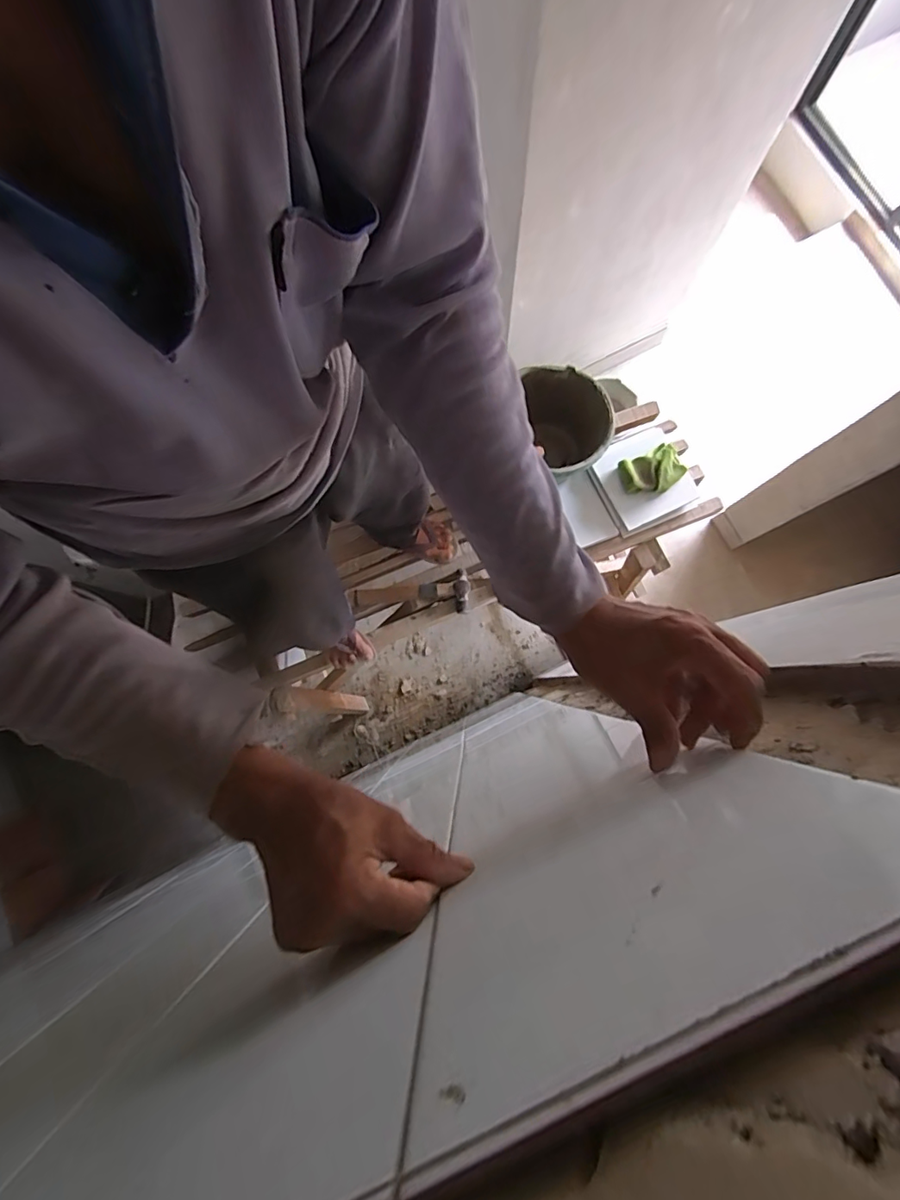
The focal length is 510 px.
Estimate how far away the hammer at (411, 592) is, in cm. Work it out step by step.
Edge pixels: (352, 607), (470, 584)
True size across the view: about 29.0 cm
Apparent size = sqrt((470 - 352)^2 + (607 - 584)^2) = 120 px
Depth = focal length * true size / apparent size = 510 * 29.0 / 120 = 123.2 cm
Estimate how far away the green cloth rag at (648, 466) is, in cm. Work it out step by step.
Edge pixels: (622, 485), (681, 460)
True size across the view: about 15.3 cm
Apparent size = sqrt((681 - 622)^2 + (485 - 460)^2) = 64 px
Depth = focal length * true size / apparent size = 510 * 15.3 / 64 = 121.9 cm
